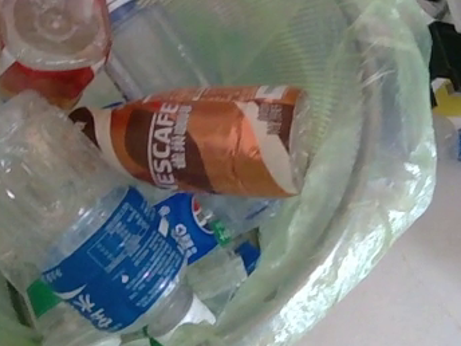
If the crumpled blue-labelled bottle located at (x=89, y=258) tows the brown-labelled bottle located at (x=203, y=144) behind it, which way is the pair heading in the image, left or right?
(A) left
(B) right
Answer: (A) left
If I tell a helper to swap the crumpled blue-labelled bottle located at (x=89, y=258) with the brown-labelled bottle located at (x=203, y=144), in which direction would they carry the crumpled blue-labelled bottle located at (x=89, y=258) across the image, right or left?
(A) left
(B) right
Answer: (B) right
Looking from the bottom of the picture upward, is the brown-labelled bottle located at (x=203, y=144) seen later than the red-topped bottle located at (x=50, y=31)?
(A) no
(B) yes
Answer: (A) no
